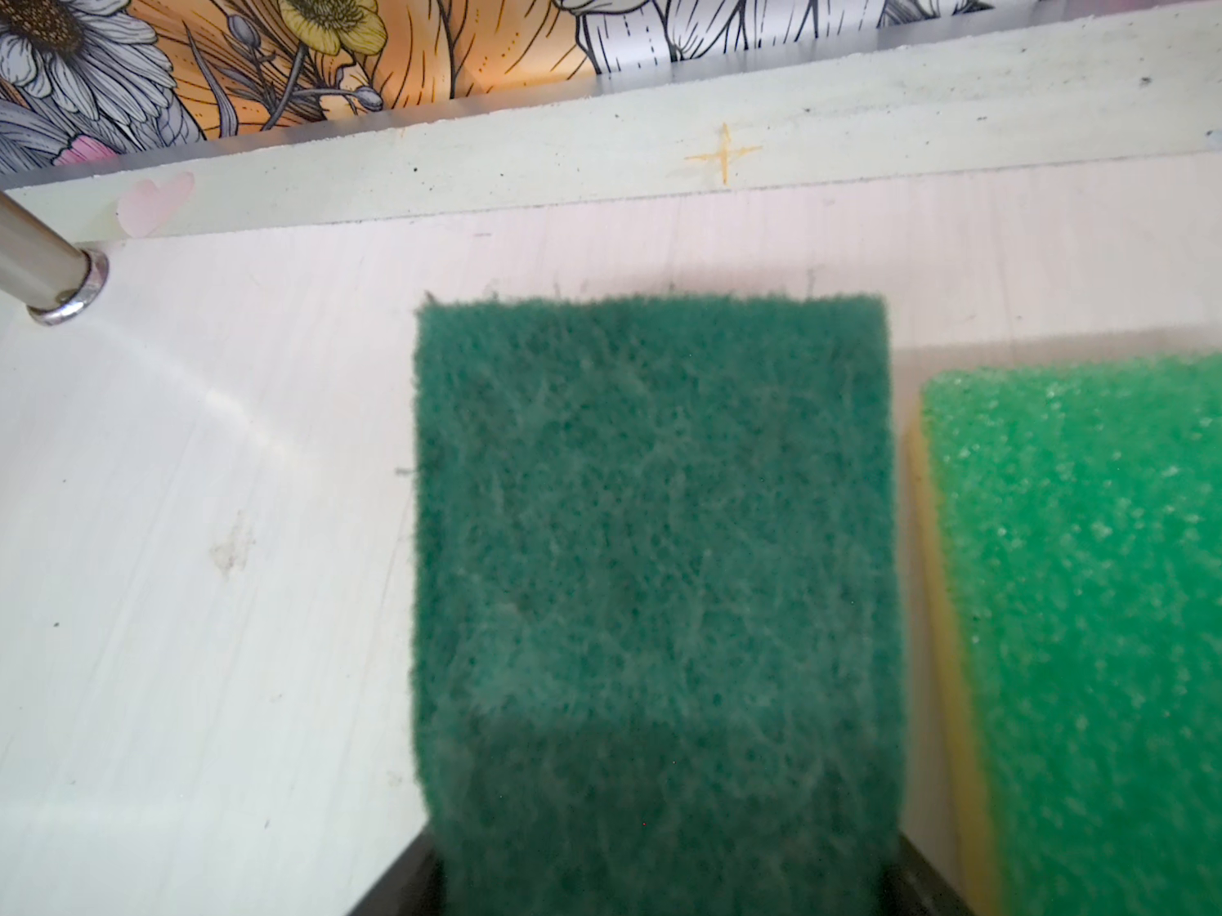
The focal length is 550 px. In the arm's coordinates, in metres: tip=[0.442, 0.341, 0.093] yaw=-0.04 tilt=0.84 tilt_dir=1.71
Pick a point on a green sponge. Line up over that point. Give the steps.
Green sponge: at (584, 423)
Spot straight below the gripper: (666, 821)
Offset right in the picture ≈ -0.001 m
Offset up in the picture ≈ 0.052 m
Picture right, in the arm's axes = (cos(yaw), sin(yaw)) = (cos(-0.04), sin(-0.04)) = (0.999, -0.040)
Picture up, in the arm's axes = (-sin(yaw), cos(yaw)) = (0.040, 0.999)
Move = offset right × picture right + offset up × picture up = -0.001 × (0.999, -0.040) + 0.052 × (0.040, 0.999) = (0.001, 0.052) m
New position = tip + move = (0.442, 0.341) + (0.001, 0.052) = (0.443, 0.393) m
Length of the move = √(0.001² + 0.052²) = 0.052 m
Lined up before the move (within 0.02 m)? 0.052 ≥ 0.02, so no
